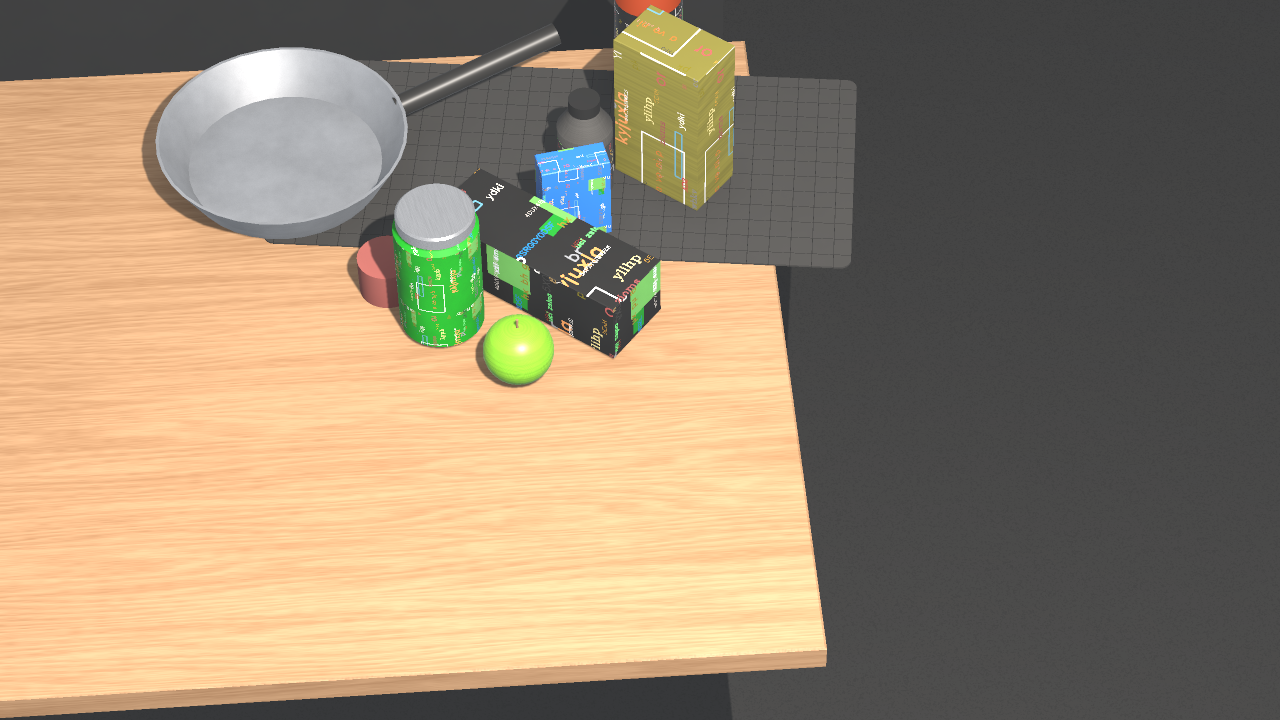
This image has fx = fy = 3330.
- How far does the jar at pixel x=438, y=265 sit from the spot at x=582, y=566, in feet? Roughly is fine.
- Roughly 1ft.
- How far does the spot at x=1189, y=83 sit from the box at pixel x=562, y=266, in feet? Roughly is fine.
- Roughly 5ft.
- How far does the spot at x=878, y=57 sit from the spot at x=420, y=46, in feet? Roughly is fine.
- Roughly 3ft.
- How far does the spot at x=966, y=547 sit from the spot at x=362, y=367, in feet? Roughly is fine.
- Roughly 4ft.
